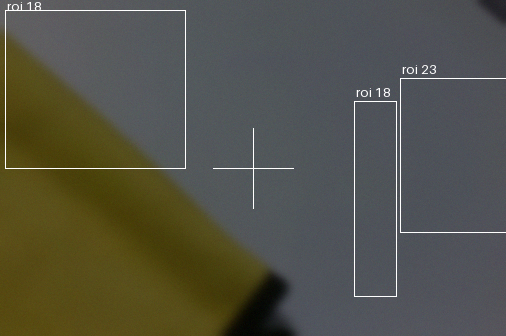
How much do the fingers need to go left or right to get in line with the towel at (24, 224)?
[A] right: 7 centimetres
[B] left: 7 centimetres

[B] left: 7 centimetres

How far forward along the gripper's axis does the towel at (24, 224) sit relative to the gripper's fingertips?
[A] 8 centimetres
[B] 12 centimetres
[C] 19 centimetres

[B] 12 centimetres

